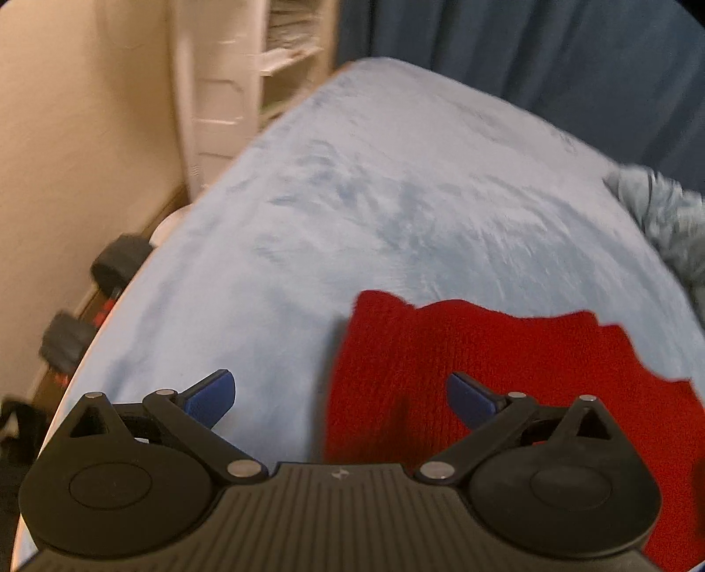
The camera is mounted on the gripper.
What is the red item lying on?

A pale blue and white sheet

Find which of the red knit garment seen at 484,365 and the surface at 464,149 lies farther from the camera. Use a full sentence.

Of the red knit garment seen at 484,365 and the surface at 464,149, the camera is farther from the surface at 464,149.

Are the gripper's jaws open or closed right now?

Open

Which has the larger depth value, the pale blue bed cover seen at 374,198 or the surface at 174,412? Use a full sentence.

Ranking the pale blue bed cover seen at 374,198 and the surface at 174,412 by depth, the farther comes out as the pale blue bed cover seen at 374,198.

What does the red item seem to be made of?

Knitted fabric

